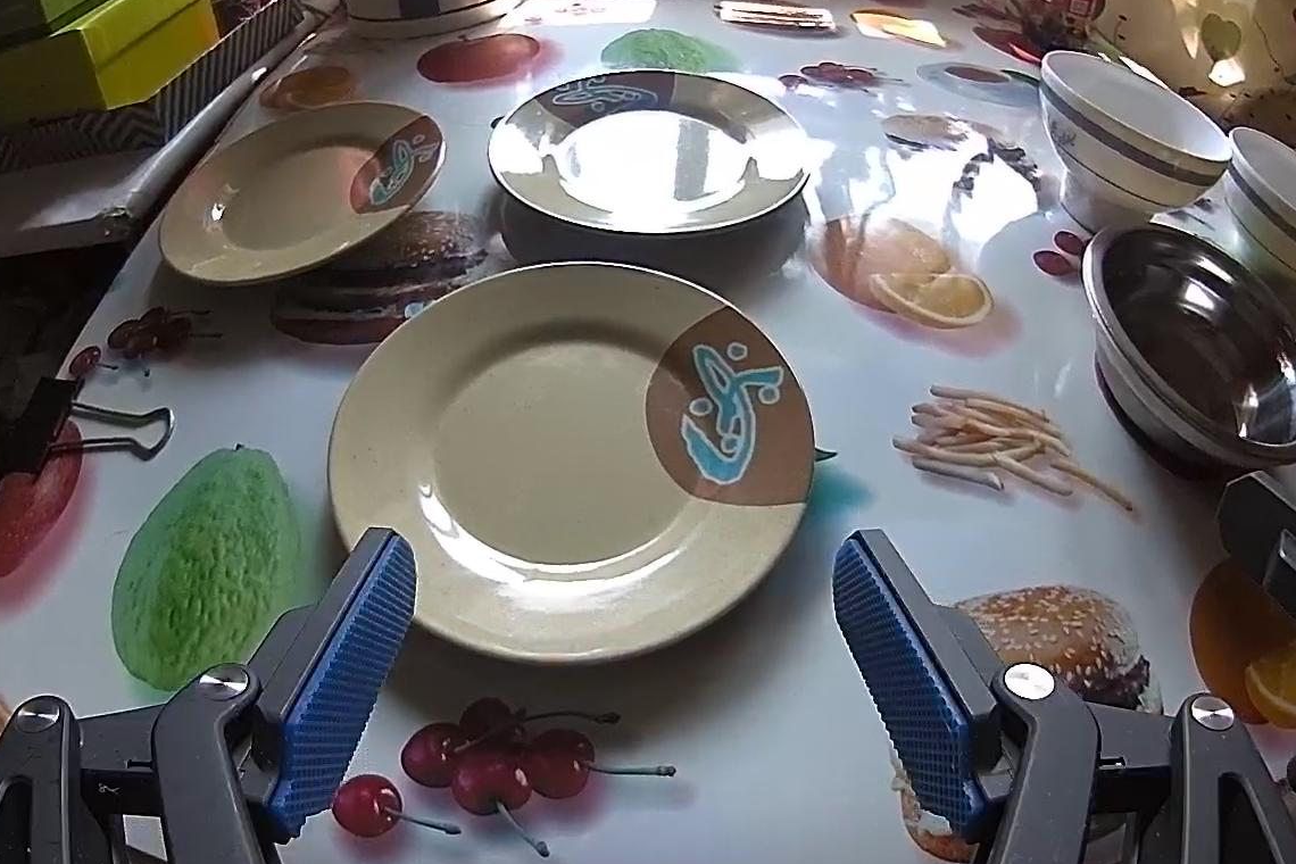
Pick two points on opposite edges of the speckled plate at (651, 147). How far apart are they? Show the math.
True size ≈ 14.7 cm
Opposite edges: (490, 151), (804, 151)
Size in pixels = 804 − 490 = 314 px
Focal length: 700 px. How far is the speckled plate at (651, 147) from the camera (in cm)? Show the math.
Depth = focal length × true size / size in pixels = 700 × 14.7 / 314 = 32.8 cm
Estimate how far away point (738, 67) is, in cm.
40.9
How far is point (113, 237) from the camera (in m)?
0.343
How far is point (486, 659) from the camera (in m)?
0.173
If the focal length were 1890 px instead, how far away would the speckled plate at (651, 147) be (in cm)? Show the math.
Depth = focal length × true size / size in pixels = 1890 × 14.7 / 314 = 88.5 cm
